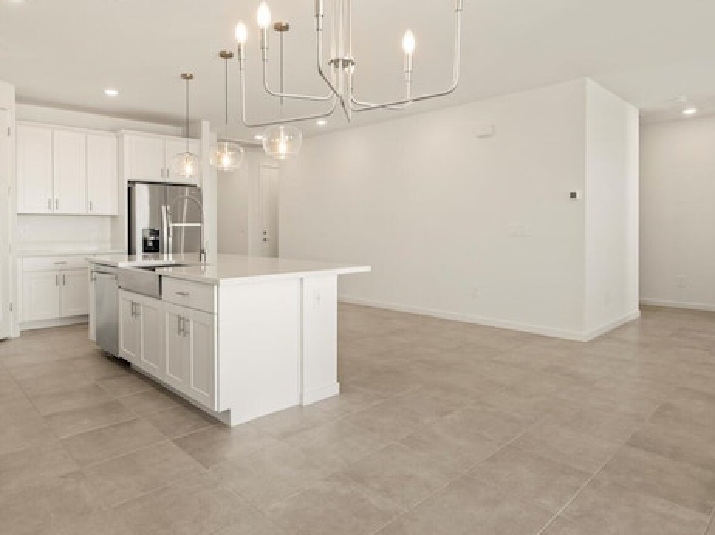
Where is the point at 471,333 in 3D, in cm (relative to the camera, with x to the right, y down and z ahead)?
(125, 71, 534)

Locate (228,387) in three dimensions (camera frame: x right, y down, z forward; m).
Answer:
(-0.77, 0.70, 2.83)

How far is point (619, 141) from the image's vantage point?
18.3 feet

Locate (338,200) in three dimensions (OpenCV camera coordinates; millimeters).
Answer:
(-316, -1083, 7464)

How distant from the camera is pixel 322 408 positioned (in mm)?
3180

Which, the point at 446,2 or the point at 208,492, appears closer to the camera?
the point at 208,492

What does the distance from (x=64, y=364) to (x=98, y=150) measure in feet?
9.85

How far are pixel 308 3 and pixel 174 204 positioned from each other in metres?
4.16

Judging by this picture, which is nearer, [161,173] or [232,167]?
[232,167]

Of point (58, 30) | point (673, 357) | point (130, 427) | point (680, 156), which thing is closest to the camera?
point (130, 427)

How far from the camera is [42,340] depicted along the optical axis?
4.97 m

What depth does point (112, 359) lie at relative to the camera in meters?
4.34

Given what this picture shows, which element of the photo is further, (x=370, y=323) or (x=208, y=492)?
(x=370, y=323)

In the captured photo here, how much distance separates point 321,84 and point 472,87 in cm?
166

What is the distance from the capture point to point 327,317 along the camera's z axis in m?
3.38

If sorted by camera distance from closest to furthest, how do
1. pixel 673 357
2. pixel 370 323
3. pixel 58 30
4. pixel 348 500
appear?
pixel 348 500 < pixel 58 30 < pixel 673 357 < pixel 370 323

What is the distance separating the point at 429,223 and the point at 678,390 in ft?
11.1

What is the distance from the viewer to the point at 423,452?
259 centimetres

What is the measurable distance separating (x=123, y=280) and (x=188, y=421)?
1.50 meters

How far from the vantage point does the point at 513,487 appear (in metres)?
2.26

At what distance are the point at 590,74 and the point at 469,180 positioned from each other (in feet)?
5.57

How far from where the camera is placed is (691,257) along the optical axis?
22.8 ft

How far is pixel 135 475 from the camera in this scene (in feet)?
7.63
